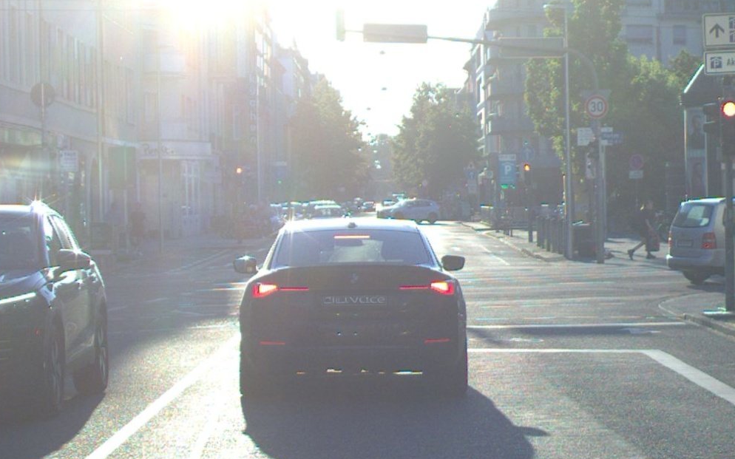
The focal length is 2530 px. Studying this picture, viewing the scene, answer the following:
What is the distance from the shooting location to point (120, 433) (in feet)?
57.6

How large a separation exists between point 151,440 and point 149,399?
12.2ft

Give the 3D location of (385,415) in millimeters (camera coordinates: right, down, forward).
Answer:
(136, 1368, 18794)

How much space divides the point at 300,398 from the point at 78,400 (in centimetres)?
193

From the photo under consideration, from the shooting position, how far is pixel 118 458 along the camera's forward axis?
619 inches

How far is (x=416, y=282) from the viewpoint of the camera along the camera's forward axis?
20021 mm

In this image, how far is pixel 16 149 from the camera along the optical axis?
63.9 metres

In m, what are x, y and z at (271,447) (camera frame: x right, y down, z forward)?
(-0.61, 1.38, 16.19)

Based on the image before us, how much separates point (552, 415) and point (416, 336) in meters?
1.57

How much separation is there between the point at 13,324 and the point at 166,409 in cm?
153

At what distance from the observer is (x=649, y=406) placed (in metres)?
19.7

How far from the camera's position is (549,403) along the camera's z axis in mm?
19843

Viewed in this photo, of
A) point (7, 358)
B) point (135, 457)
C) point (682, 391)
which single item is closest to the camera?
point (135, 457)

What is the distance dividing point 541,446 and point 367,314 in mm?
3895

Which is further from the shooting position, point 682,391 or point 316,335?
point 682,391

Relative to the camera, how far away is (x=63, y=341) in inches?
755

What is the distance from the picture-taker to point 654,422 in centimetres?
1814

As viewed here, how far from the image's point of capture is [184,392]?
21.5 metres

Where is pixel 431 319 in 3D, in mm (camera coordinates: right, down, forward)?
(502, 702, 19911)

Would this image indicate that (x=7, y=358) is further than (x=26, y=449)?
Yes

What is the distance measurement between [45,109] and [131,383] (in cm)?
4755

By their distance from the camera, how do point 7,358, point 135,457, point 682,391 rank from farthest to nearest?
point 682,391, point 7,358, point 135,457

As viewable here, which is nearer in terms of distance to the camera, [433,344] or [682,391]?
[433,344]
